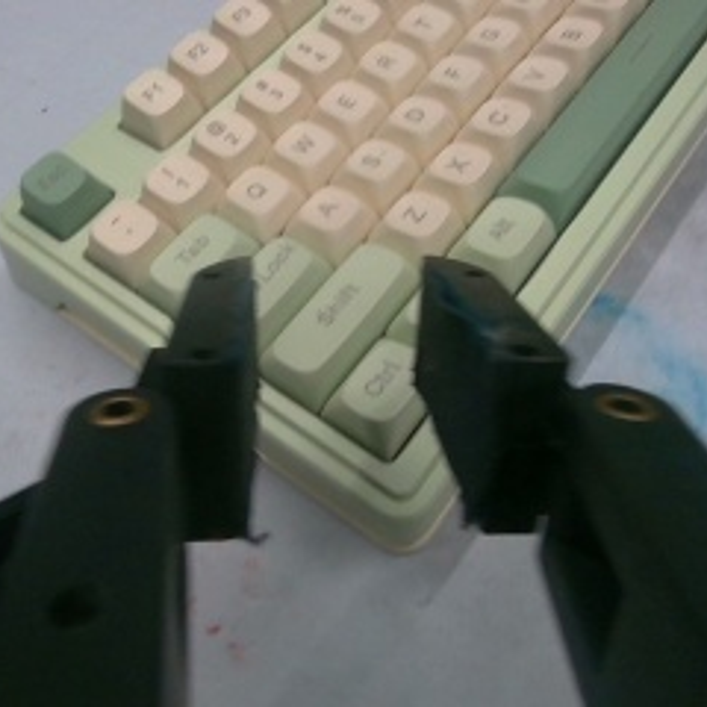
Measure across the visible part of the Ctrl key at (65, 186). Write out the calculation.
Real size ~ 1.9 cm
Endpoints: (32, 220), (84, 168)
Size in the image = sqrt((84 - 32)**2 + (220 - 168)**2) = 74 px
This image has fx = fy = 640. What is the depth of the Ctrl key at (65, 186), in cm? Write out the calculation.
Distance = focal length * real size / size in the image = 640 * 1.9 / 74 = 16.4 cm
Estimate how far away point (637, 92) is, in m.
0.160
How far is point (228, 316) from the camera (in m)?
0.095
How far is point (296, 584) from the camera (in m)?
0.141
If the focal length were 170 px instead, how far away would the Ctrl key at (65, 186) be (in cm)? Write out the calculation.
Distance = focal length * real size / size in the image = 170 * 1.9 / 74 = 4.4 cm
